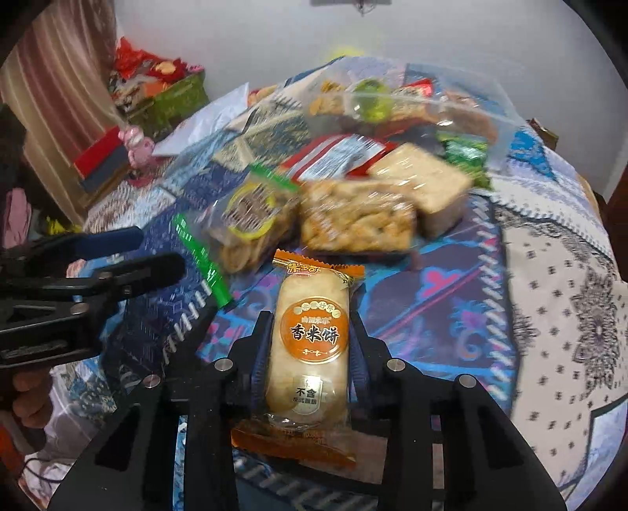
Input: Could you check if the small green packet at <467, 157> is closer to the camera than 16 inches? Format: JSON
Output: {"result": true}
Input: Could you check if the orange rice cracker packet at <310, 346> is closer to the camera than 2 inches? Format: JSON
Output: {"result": false}
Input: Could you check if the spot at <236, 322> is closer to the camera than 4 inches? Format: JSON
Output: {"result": false}
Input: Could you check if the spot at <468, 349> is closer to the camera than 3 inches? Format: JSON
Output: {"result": false}
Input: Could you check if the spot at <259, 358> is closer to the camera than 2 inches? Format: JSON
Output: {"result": false}
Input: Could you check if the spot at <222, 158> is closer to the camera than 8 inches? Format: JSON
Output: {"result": false}
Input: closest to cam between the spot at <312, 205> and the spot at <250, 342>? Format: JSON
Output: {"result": "spot at <250, 342>"}
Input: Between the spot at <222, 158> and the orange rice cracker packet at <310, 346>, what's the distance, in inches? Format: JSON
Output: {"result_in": 12.0}
